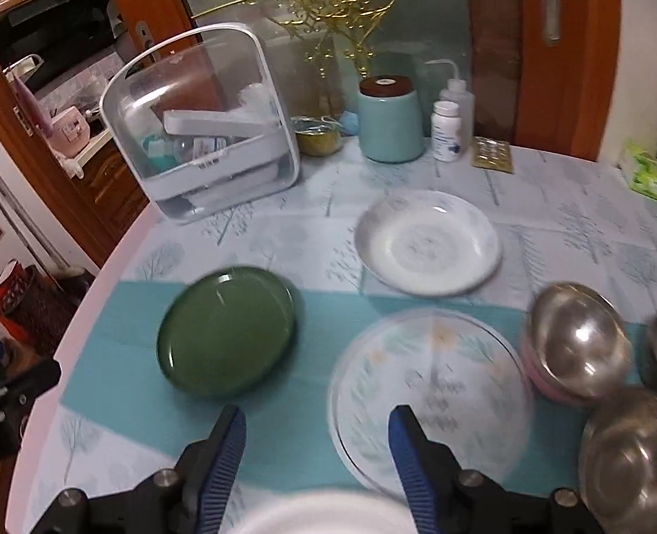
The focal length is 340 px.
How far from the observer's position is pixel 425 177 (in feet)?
1.710

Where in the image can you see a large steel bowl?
[632,450]

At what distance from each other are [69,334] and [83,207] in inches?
35.29

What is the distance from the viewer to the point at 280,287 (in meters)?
0.392

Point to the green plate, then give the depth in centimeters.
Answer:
(226, 332), 38.3 centimeters

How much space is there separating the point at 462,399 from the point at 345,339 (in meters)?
0.138

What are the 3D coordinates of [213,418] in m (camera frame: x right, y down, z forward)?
(-0.121, 0.155, 0.316)

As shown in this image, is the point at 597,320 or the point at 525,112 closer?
the point at 597,320

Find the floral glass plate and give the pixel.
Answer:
(431, 396)

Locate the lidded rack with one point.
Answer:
(204, 123)

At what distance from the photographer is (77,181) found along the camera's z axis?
1.058 metres

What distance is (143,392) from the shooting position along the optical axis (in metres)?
0.349

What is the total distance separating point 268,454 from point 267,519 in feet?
0.224

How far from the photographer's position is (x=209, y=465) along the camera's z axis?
71mm

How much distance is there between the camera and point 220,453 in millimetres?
78

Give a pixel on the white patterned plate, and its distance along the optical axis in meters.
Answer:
(428, 243), 0.418 meters

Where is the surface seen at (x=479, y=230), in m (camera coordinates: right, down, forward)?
(0.193, -0.052, 0.408)

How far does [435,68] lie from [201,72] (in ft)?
1.281

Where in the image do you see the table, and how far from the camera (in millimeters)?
(566, 202), 445 millimeters

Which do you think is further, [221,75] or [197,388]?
[221,75]

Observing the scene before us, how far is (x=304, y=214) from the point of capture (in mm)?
506

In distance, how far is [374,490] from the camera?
0.809 feet

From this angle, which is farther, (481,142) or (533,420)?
(481,142)
